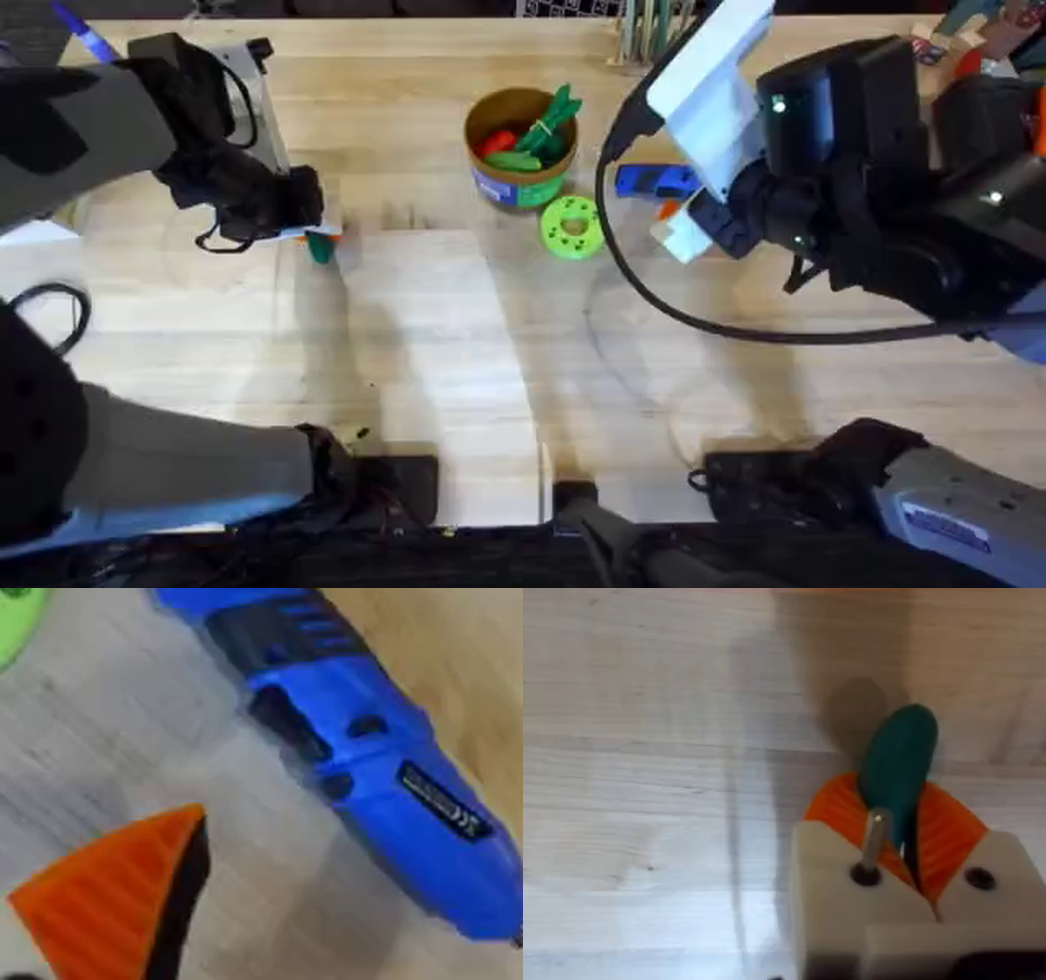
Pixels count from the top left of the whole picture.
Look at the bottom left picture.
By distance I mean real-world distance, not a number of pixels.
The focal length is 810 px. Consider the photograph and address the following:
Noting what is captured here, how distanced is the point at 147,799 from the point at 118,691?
40 millimetres

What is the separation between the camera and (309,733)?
28.1cm

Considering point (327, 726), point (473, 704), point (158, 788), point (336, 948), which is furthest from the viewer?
point (473, 704)

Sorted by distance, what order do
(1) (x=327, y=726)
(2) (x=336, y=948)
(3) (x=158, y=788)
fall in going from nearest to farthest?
(1) (x=327, y=726) → (3) (x=158, y=788) → (2) (x=336, y=948)

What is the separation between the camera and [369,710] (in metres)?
0.275

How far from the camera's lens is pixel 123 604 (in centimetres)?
29.8

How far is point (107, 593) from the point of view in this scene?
296mm

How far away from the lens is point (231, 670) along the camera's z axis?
12.43 inches

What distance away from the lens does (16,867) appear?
283 mm

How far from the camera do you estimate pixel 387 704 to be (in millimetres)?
276

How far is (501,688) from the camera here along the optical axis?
37.3 cm

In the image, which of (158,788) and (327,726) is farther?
(158,788)

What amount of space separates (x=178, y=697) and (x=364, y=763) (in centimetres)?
7.7

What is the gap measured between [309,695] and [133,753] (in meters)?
0.069

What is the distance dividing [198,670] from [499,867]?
13.3cm

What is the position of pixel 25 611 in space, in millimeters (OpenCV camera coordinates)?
(-73, -54, 264)

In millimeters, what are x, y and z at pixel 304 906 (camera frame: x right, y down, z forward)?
(18, 49, 329)

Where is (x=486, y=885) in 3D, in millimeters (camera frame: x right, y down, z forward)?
(81, 37, 284)

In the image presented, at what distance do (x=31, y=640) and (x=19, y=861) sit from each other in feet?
0.246

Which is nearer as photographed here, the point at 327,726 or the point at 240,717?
the point at 327,726

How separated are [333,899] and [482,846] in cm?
7.7

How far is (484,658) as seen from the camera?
36.9cm

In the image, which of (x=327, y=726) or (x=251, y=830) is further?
(x=251, y=830)
